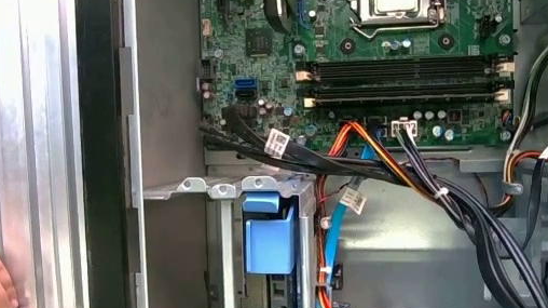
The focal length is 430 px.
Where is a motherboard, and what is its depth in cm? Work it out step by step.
Position in the image: (361, 10)
Edges: (201, 24), (512, 24)
Size in the image = 512 - 201 = 311 px
Actual size ~ 24.3 cm
Depth = focal length * actual size / size in the image = 430 * 24.3 / 311 = 33.6 cm
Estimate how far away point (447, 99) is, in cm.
31.9
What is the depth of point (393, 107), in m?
0.329
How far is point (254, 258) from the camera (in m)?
0.210
